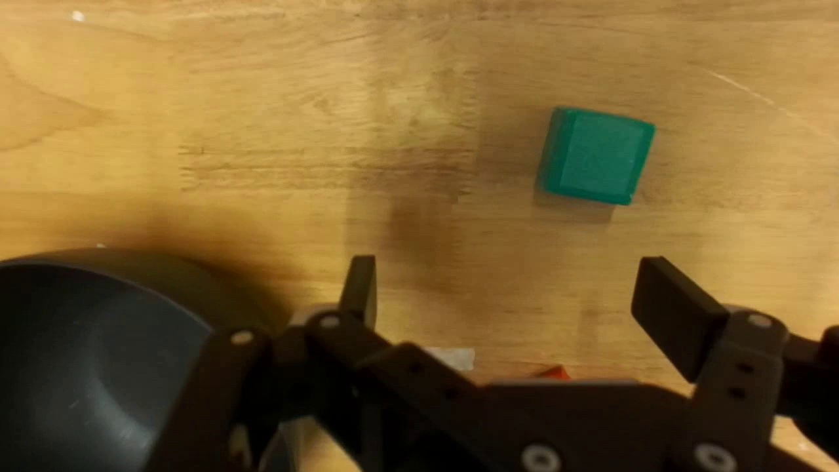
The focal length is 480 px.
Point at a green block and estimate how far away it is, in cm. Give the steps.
Position in the image: (600, 156)
Edge pixels: (544, 147), (644, 165)
Apparent size = √((644 − 544)² + (165 − 147)²) = 102 px
Real size ≈ 4.0 cm
Distance = focal length × real size / apparent size = 480 × 4.0 / 102 = 18.8 cm
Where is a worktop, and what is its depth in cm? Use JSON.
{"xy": [282, 151], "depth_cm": 22.7}
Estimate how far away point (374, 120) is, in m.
0.219
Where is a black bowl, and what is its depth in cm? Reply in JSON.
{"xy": [98, 354], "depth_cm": 26.2}
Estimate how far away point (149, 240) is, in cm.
24.4
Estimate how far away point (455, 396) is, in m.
0.083
